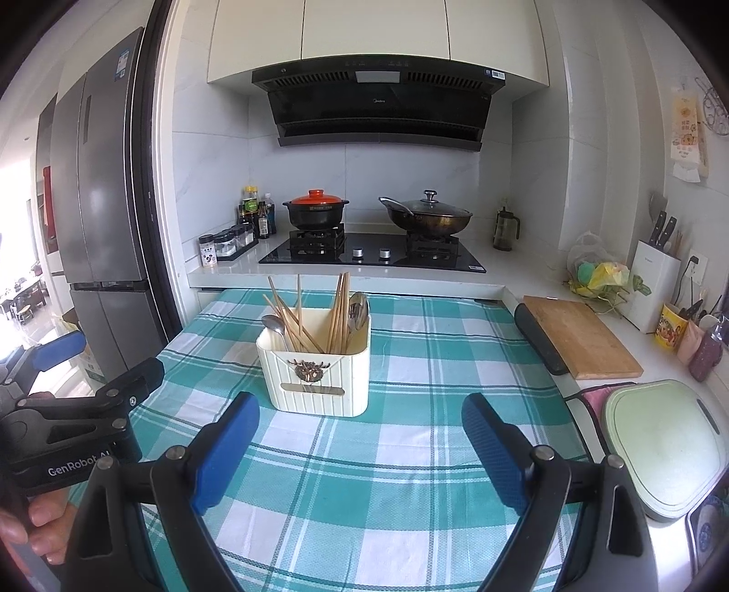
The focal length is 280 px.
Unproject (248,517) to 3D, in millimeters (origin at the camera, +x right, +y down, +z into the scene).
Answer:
(-139, 253, 262)

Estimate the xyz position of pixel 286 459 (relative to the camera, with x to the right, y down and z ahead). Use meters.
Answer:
(-0.103, 0.204, 0.350)

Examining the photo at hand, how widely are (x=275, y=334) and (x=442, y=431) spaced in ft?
1.00

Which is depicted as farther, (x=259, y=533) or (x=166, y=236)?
(x=166, y=236)

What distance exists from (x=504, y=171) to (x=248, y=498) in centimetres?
146.7

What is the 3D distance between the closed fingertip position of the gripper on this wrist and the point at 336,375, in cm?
25.9

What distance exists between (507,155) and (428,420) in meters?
1.25

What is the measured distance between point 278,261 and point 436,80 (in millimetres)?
887

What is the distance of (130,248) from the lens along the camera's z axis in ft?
2.45

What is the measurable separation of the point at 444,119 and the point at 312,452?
1191mm

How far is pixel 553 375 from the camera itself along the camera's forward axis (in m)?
0.46

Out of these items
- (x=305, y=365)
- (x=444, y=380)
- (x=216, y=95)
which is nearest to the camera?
(x=305, y=365)

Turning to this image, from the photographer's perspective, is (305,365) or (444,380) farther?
(444,380)

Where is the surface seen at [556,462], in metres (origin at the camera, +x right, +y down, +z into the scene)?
(0.066, 0.049, 0.066)

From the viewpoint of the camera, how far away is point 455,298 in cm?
78.3

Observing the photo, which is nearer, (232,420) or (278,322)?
(232,420)

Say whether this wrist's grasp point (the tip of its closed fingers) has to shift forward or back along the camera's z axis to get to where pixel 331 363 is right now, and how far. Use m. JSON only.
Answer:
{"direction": "forward", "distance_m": 0.242}

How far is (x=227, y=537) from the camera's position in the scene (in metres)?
0.23

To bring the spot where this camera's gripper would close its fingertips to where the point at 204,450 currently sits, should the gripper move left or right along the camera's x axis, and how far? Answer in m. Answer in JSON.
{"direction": "left", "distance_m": 0.054}

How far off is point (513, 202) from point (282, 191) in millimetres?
1097

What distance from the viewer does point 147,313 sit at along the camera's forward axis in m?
0.87

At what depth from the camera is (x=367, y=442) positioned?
38.2 centimetres

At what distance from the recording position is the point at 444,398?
1.496 ft

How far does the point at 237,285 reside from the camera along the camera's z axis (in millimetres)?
837

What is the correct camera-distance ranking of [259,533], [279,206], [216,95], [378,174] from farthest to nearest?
[279,206] → [378,174] → [216,95] → [259,533]

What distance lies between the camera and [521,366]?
52.0cm

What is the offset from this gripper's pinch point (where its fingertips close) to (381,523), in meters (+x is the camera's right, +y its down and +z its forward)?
(0.026, 0.215, 0.139)
